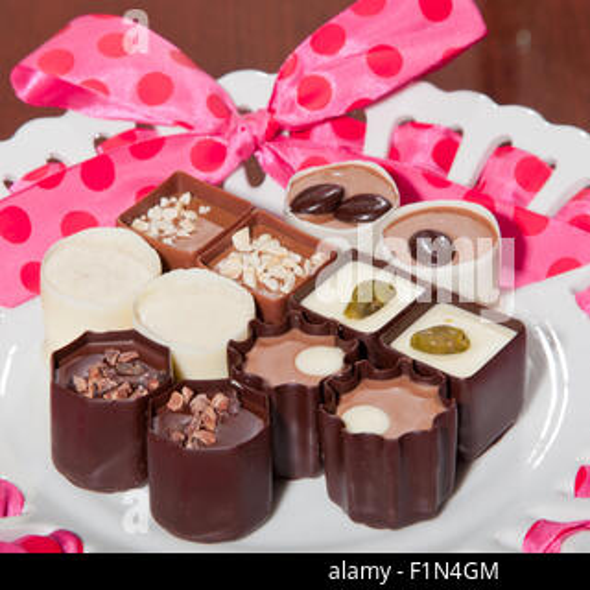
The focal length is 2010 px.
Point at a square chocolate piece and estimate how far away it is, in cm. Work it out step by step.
Pixel: (467, 362)
Edges: (421, 303), (511, 424)
Span in the image = √((511 − 421)² + (424 − 303)²) = 151 px
True span ≈ 3.3 cm
Distance from the camera = focal length × true span / span in the image = 2010 × 3.3 / 151 = 43.9 cm
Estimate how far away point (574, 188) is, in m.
0.494
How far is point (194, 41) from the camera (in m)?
0.605
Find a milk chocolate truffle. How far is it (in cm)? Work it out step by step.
Pixel: (388, 443)
Edges: (384, 369), (395, 528)
Span in the image = √((395 − 384)² + (528 − 369)²) = 159 px
True span ≈ 3.3 cm
Distance from the camera = focal length × true span / span in the image = 2010 × 3.3 / 159 = 41.7 cm
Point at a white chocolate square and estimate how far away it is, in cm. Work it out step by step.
Pixel: (343, 292)
Edges: (303, 299), (423, 292)
Span in the image = √((423 − 303)² + (299 − 292)²) = 120 px
True span ≈ 2.7 cm
Distance from the camera = focal length × true span / span in the image = 2010 × 2.7 / 120 = 45.2 cm
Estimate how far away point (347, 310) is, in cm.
44.2
